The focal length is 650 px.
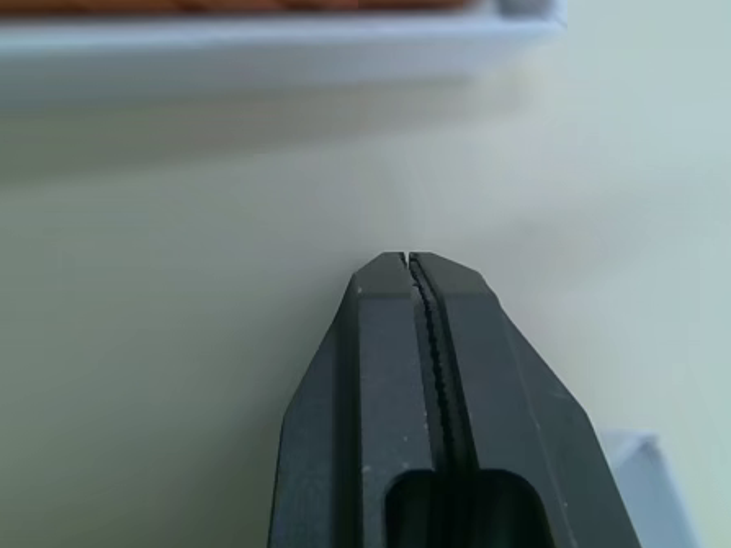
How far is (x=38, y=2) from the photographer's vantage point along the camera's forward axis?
0.07 metres

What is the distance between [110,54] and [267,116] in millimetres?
26

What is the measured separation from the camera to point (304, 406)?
0.07m

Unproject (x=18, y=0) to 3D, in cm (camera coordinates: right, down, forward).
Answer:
(-3.8, -3.0, 6.8)

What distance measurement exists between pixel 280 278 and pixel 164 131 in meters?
0.03

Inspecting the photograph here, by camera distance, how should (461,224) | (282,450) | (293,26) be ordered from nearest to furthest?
(282,450) < (293,26) < (461,224)

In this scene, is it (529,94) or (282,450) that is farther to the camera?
(529,94)

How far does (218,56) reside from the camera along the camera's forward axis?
0.268ft

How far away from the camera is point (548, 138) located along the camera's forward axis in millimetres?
126

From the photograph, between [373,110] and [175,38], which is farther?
[373,110]

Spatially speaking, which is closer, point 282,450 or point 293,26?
point 282,450

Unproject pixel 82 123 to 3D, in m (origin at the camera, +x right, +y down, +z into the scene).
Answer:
(-0.037, -0.020, 0.082)

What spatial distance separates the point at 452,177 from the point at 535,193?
0.066 feet

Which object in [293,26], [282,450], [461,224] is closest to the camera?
[282,450]

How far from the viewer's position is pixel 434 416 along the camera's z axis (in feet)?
0.21

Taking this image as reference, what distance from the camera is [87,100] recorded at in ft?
0.27

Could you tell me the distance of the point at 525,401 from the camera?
0.07m

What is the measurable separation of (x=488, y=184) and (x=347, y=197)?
1.18 inches

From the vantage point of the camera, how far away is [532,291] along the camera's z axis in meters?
0.12

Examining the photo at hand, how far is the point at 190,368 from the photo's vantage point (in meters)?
0.09

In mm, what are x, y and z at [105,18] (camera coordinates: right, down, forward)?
(-31, -31, 75)

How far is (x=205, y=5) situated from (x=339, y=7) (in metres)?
0.02

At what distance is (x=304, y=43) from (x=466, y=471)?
58mm
